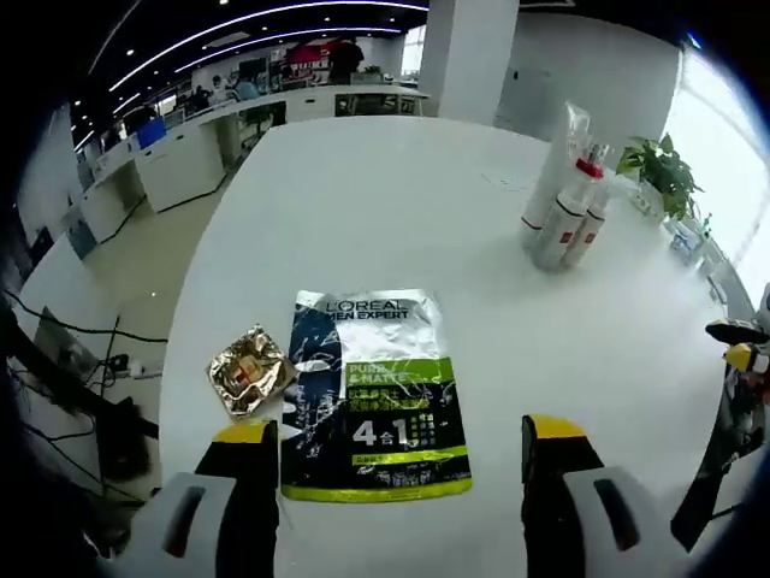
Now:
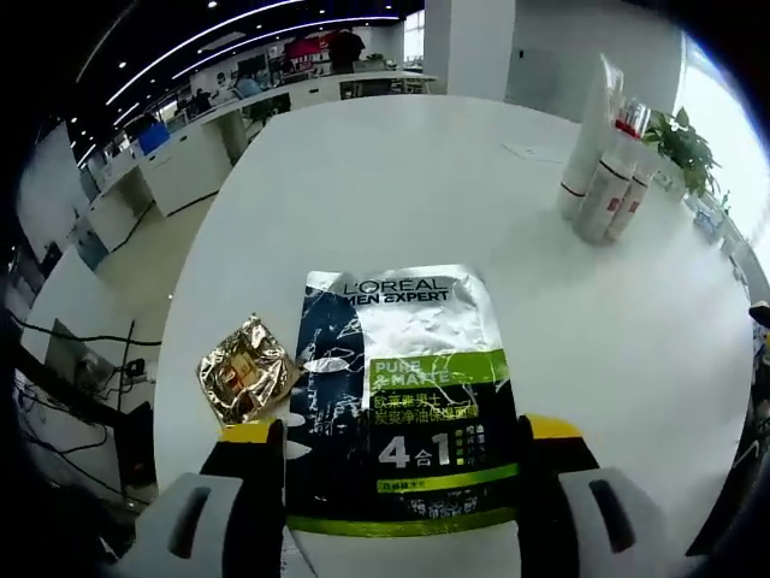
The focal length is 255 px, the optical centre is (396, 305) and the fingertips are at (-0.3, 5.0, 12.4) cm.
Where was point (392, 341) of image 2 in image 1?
[363, 349]
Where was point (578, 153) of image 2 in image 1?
[539, 190]
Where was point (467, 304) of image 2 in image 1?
[423, 321]
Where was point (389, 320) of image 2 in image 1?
[361, 333]
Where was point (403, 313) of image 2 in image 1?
[372, 327]
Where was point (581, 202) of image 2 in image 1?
[538, 234]
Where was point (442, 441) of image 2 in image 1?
[400, 425]
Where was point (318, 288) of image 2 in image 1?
[305, 305]
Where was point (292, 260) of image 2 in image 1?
[284, 278]
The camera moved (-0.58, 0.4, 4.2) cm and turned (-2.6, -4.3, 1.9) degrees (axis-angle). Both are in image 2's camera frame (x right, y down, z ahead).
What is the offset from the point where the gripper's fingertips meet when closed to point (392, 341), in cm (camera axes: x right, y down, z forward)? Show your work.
Same point in image 1: (363, 349)
Lens distortion: small
Without the rotation = (363, 349) rotated by (2.6, 4.3, -1.9) degrees = (384, 338)
Shift in x = 384 − 392 = -8 px, too small to triangulate
Estimated depth ≈ 13.9 cm
Right of the camera = (x − centre x) × depth ÷ focal length = (392 − 396) × 13.9 ÷ 255 = -0.2 cm
Down from the camera = (y − centre y) × depth ÷ focal length = (341 − 305) × 13.9 ÷ 255 = 2.0 cm
From the fingertips = (right, down, depth) − fingertips = (-0.2, 2.0, 13.9) − (-0.3, 5.0, 12.4) = (0.1, -3.0, 1.5) cm
Between the fingers? no
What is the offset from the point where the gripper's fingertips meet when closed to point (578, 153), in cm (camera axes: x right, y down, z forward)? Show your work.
Same point in image 1: (539, 190)
Lens distortion: too large to triangulate
Estimated depth ≈ 16.1 cm
Right of the camera ≈ 17.0 cm
Down from the camera ≈ -14.2 cm
From the fingertips = (right, down, depth) − fingertips = (17.0, -14.2, 16.1) − (-0.3, 5.0, 12.4) = (17.3, -19.2, 3.7) cm
Between the fingers? no
